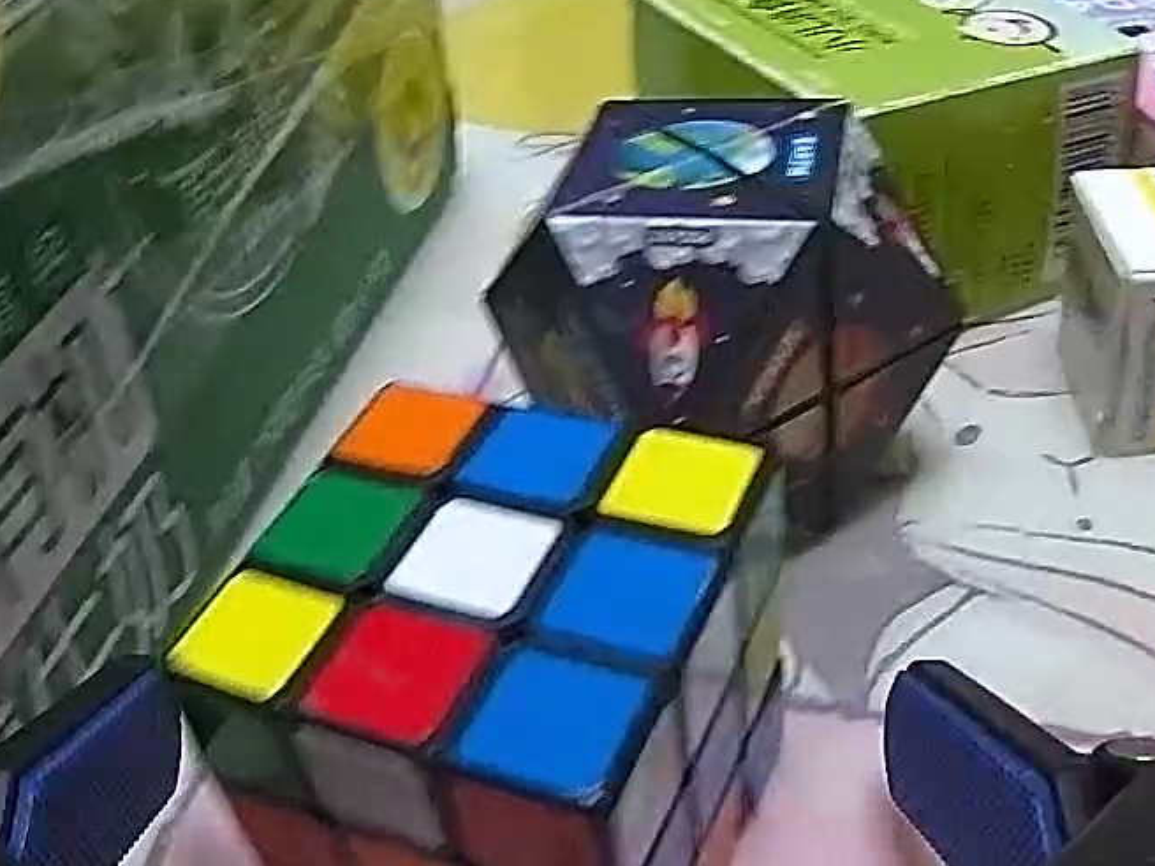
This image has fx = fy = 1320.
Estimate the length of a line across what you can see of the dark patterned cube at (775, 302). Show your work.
Physical span ≈ 5.8 cm
Endpoints: (564, 175), (921, 391)
Span in the image = √((921 − 564)² + (391 − 175)²) = 417 px
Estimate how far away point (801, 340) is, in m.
0.163
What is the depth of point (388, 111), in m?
0.246
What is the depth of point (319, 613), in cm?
11.9
